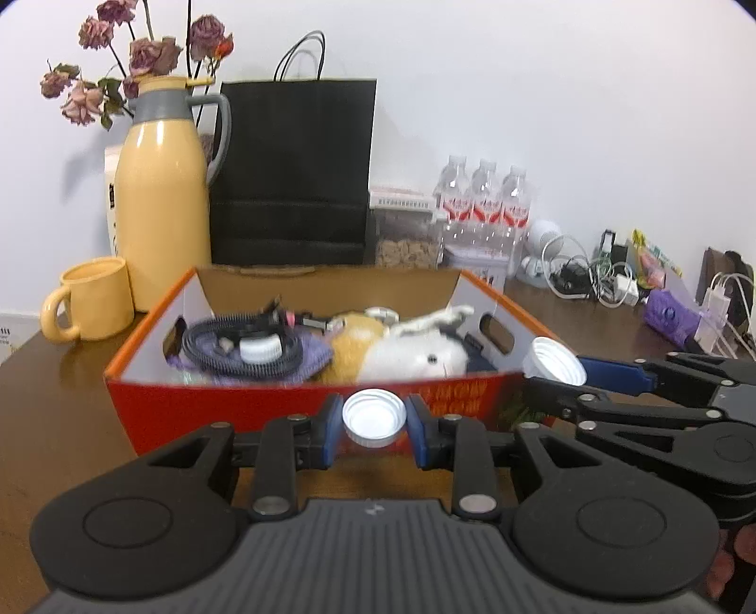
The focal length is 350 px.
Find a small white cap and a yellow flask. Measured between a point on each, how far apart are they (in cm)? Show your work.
Small white cap: at (374, 418), depth ≈ 13.1 cm
Yellow flask: at (163, 199), depth ≈ 35.9 cm
Offset in the image plane ≈ 31.7 cm
Depth offset = 35.9 - 13.1 = 22.8 cm
Distance = sqrt(offset in the image plane^2 + depth offset^2) = sqrt(31.7^2 + 22.8^2) = 39.0 cm
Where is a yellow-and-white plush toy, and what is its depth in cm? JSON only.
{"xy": [402, 352], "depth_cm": 24.5}
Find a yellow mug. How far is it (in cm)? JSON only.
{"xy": [95, 300], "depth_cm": 30.9}
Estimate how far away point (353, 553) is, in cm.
4.7
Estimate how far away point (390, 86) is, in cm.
54.4
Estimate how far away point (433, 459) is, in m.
0.10
